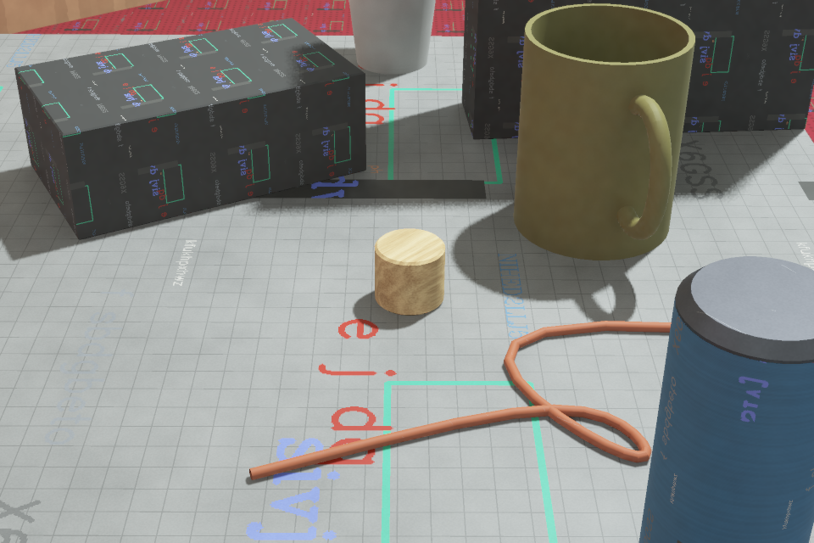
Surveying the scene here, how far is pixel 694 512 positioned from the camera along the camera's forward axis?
0.375 metres

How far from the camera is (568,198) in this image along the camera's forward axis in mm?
617

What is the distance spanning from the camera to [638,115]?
59.0 centimetres

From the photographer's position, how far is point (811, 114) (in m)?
2.961

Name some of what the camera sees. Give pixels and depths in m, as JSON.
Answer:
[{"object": "cylinder", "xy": [409, 271], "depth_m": 0.572}, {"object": "mug", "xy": [600, 129], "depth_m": 0.593}]

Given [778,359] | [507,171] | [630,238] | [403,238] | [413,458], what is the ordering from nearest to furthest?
[778,359], [413,458], [403,238], [630,238], [507,171]

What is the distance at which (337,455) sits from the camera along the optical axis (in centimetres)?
49.6

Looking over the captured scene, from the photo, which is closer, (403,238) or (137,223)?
(403,238)

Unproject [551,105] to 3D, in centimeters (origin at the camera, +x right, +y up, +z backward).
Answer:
(7.1, 8.1, -59.9)

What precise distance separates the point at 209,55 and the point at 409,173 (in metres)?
0.133

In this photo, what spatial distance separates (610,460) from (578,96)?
7.22 inches

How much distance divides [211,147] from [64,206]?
84 millimetres

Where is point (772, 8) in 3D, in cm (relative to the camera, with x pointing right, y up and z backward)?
(21.5, 15.5, -72.1)

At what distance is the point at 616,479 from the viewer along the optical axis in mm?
489

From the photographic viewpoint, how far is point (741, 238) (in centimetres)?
65.1

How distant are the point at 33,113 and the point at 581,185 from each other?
299 millimetres

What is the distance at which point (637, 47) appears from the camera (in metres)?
0.649

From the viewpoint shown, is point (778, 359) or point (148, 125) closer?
point (778, 359)
